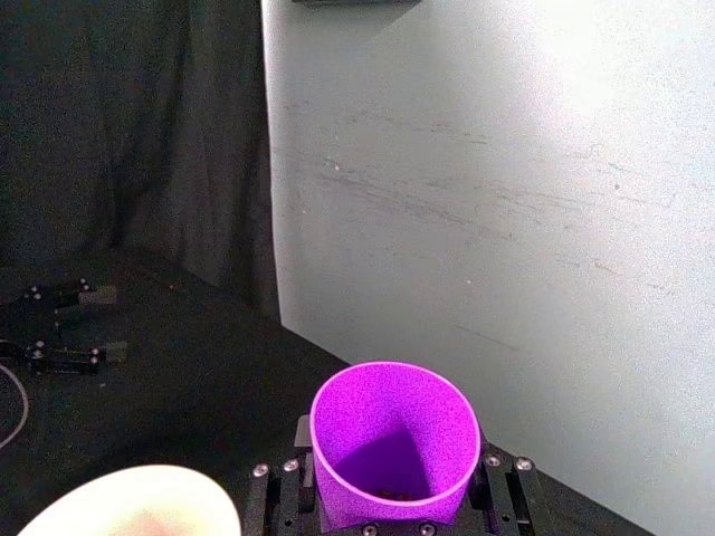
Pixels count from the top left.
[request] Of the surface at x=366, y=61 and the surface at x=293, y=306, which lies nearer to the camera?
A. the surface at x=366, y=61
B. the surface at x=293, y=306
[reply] A
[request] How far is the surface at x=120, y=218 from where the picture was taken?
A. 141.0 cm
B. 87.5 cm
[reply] B
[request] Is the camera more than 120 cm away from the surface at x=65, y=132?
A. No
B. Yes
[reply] A
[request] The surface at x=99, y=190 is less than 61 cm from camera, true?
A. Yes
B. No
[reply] B
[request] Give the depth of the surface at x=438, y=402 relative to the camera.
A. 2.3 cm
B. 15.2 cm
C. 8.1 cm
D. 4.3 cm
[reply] B
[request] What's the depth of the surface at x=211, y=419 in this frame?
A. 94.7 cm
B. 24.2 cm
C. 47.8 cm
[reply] C
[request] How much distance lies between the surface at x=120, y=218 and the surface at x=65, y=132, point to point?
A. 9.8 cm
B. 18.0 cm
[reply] B
